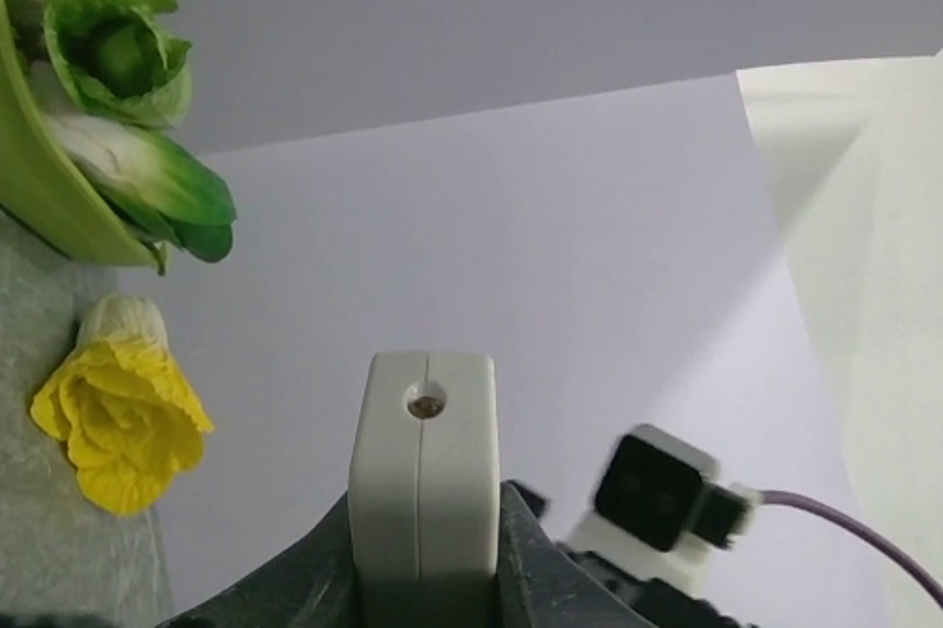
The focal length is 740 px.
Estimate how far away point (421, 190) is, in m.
0.967
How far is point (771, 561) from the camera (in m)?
0.946
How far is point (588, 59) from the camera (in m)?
0.949
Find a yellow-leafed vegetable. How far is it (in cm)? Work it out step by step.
Position in the image: (121, 405)
Edge pixels: (65, 443), (177, 366)
Size in pixels = sqrt((177 - 65)**2 + (443 - 366)**2) = 136 px
True size ~ 10.5 cm
Depth = focal length * true size / size in pixels = 740 * 10.5 / 136 = 57.1 cm
